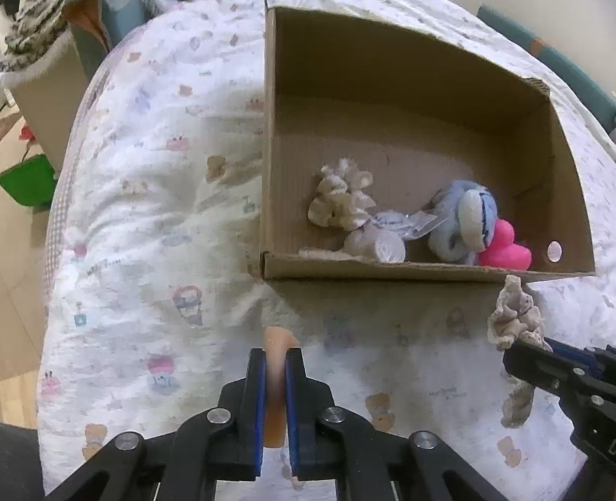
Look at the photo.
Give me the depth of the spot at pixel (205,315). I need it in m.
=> 0.179 m
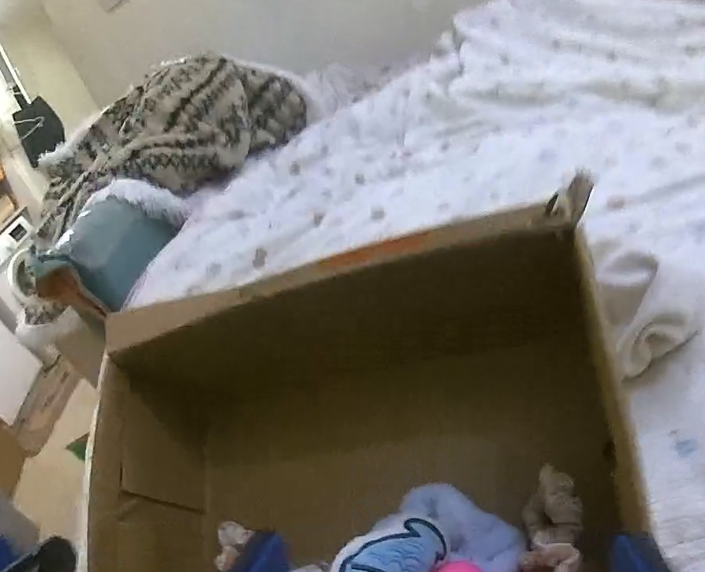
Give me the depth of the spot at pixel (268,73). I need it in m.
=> 1.037 m
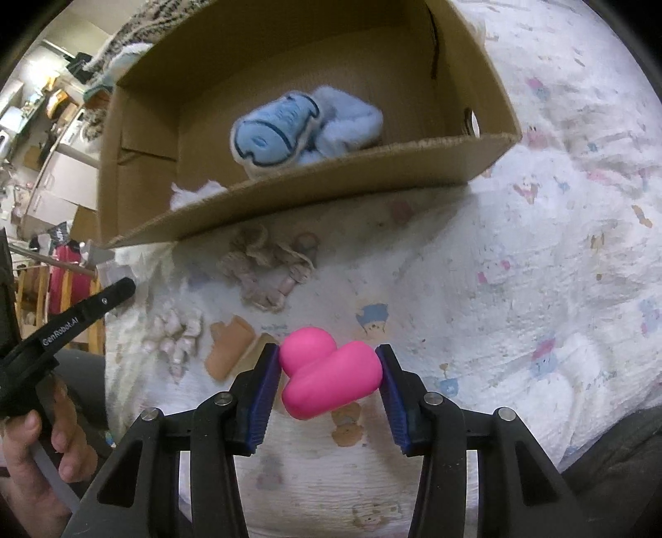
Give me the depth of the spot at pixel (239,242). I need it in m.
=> 0.181 m
